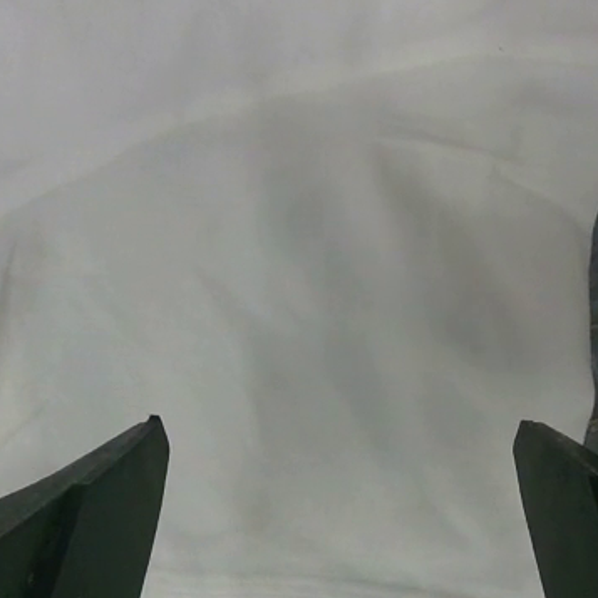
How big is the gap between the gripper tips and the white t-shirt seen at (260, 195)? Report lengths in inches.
3.4 inches.

